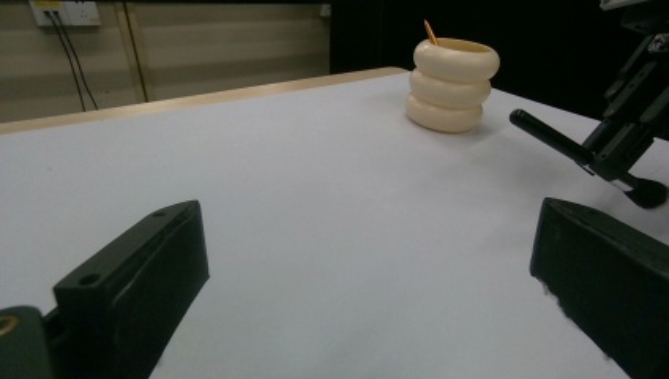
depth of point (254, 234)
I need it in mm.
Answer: 252
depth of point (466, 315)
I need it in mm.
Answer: 208
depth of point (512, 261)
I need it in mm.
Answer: 251
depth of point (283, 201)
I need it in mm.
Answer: 289
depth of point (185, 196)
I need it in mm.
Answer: 283
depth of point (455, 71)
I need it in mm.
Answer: 393
